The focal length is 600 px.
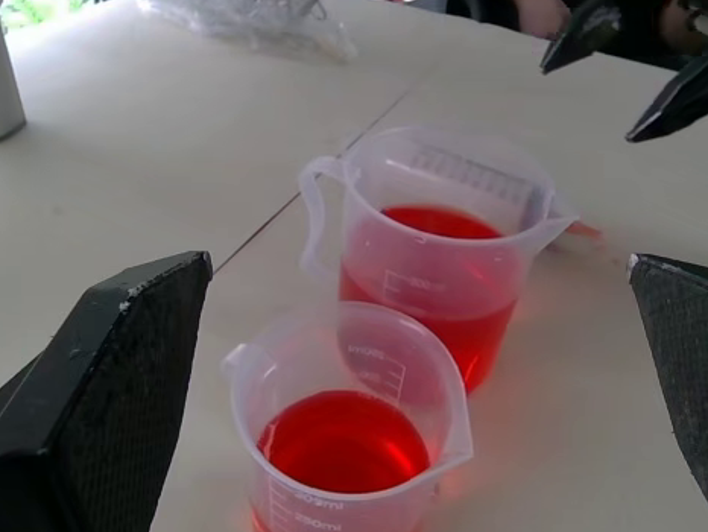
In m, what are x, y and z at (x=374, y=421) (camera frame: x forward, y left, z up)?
(0.231, -0.008, -0.059)

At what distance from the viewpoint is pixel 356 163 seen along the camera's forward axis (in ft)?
0.927

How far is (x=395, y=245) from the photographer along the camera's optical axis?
241 mm

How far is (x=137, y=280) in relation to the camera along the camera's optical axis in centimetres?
8.1

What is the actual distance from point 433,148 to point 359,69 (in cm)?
30.6

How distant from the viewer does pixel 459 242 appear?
0.233 m

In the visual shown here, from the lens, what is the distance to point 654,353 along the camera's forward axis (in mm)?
92

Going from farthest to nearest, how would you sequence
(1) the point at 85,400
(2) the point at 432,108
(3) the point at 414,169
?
(2) the point at 432,108
(3) the point at 414,169
(1) the point at 85,400

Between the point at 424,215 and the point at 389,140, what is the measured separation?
0.139 ft

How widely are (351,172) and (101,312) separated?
0.210 metres

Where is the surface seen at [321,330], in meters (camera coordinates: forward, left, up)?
(0.234, 0.012, -0.025)

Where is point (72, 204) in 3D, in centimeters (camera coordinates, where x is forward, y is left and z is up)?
(37.9, 17.8, 3.9)

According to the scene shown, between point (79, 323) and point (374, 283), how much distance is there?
191 mm

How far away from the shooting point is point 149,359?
75 millimetres

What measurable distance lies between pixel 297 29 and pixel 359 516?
0.488 m

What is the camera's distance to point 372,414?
0.230 m

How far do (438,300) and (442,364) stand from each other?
0.042 m

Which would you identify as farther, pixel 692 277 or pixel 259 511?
pixel 259 511

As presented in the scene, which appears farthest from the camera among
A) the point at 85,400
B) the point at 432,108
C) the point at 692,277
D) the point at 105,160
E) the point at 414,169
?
the point at 432,108

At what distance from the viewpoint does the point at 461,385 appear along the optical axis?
20.5 cm

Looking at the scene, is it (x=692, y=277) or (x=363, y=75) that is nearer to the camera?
(x=692, y=277)

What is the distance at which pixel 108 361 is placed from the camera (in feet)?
0.215
